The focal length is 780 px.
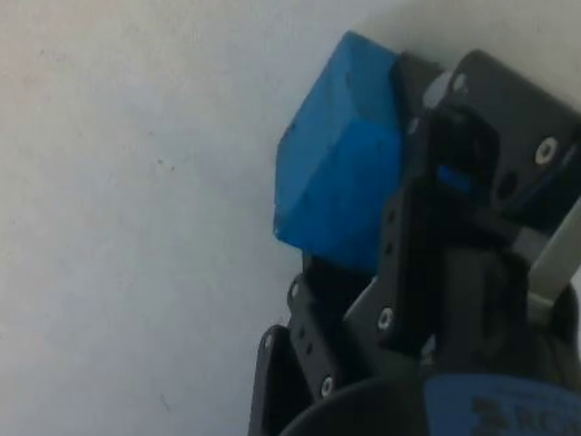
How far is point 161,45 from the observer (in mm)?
252

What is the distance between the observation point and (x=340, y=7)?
24.3 cm

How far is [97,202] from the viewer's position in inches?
11.60

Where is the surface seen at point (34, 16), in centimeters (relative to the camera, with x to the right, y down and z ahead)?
(-7.9, -6.2, 24.7)

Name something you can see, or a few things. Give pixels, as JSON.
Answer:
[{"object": "cube", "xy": [337, 155]}]

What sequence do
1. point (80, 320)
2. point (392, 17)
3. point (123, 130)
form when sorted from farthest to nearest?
point (80, 320), point (123, 130), point (392, 17)

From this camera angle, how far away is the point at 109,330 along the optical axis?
0.34 m

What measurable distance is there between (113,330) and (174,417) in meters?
0.07

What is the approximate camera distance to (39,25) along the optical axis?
0.25m

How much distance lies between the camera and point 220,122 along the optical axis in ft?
0.89

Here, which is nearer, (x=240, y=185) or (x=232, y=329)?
(x=240, y=185)

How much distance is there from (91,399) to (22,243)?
0.10m

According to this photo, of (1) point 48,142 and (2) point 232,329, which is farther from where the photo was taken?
(2) point 232,329

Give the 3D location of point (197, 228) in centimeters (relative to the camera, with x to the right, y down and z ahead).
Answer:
(-3.6, 0.4, 30.2)

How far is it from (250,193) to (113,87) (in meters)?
0.06

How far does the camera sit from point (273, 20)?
0.24m

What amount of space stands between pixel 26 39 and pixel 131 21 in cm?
3.5

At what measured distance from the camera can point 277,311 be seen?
331 mm
